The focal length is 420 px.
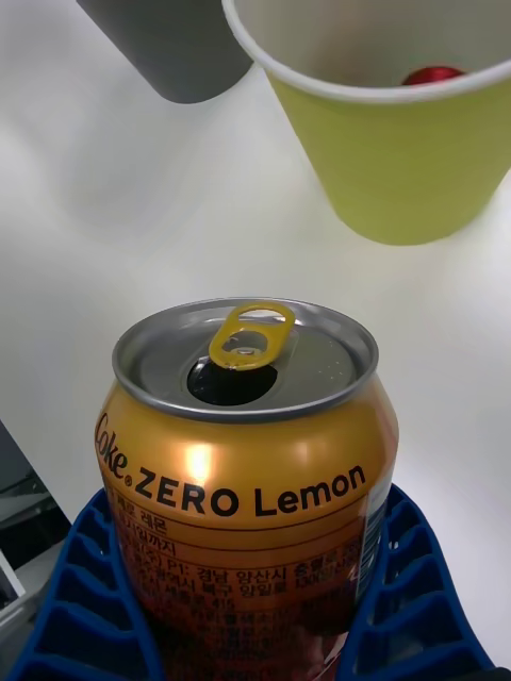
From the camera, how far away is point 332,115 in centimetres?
22.0

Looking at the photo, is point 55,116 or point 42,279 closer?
point 42,279

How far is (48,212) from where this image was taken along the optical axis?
0.572m

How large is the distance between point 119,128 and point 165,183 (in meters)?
0.126

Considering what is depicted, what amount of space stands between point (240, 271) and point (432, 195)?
0.220 meters

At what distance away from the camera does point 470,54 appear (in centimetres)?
34.1

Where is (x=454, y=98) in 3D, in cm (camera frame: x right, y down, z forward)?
(9.0, -10.9, 18.3)

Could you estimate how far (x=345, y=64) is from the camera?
0.352 meters

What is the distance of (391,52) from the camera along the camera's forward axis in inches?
14.01

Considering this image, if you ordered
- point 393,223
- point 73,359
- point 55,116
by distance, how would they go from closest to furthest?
point 393,223 < point 73,359 < point 55,116

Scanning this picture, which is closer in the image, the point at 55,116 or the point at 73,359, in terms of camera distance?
the point at 73,359

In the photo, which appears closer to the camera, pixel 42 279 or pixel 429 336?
pixel 429 336

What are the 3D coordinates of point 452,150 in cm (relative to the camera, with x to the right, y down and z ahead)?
(11.3, -10.9, 23.3)

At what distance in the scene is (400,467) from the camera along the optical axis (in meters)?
0.373

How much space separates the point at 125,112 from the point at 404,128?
481 millimetres

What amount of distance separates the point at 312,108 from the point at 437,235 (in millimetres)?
213

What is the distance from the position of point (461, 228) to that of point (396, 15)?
184 millimetres

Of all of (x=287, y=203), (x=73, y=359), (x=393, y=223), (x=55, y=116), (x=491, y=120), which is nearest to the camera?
(x=491, y=120)

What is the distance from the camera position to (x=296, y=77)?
0.202 meters

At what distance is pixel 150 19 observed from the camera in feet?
1.285

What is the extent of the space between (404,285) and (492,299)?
78mm

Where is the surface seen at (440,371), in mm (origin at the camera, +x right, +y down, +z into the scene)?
(172, 26, 379)

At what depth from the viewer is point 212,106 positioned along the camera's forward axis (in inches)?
20.44
